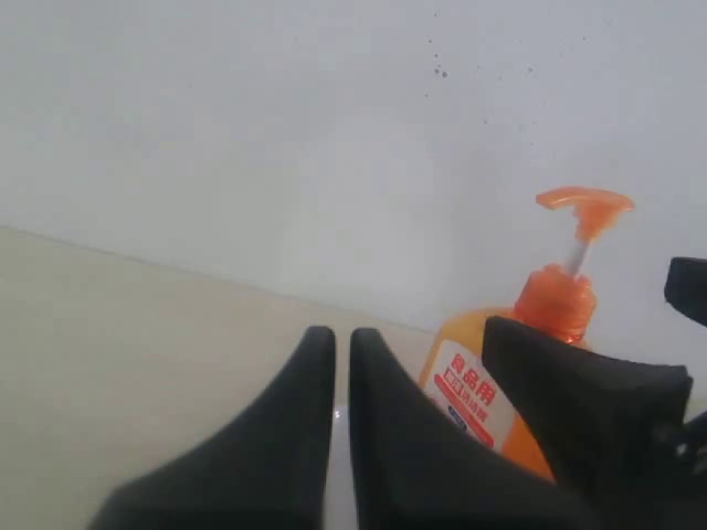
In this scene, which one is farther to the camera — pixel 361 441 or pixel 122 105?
pixel 122 105

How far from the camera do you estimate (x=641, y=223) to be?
2.092 feet

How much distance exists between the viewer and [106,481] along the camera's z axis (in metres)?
0.396

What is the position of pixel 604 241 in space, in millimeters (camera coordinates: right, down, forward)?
(301, 0, 650)

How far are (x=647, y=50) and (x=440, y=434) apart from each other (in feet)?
2.014

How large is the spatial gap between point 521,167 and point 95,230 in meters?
0.531

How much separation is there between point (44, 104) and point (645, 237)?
72.0cm

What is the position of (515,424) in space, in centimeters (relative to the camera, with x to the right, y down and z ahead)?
(7.9, 8.8, 26.3)

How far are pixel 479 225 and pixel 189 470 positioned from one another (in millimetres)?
622

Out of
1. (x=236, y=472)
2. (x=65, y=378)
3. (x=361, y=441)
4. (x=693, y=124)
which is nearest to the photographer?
(x=236, y=472)

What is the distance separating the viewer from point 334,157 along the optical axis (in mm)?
640

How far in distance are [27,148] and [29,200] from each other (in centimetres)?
6.7

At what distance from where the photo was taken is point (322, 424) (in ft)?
0.258

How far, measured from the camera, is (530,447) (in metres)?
0.262

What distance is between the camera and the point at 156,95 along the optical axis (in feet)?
2.061

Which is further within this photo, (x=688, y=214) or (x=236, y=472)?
(x=688, y=214)

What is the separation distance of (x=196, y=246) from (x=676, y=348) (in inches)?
24.62

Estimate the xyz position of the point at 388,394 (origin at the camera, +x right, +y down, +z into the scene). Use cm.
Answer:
(0.6, 2.4, 8.6)

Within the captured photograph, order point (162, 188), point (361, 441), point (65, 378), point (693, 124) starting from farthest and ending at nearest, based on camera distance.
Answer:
point (162, 188)
point (693, 124)
point (65, 378)
point (361, 441)

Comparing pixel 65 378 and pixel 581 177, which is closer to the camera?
pixel 65 378

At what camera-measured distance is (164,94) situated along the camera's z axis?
627 mm

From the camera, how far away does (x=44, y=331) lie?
53.6cm

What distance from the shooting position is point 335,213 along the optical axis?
666 mm
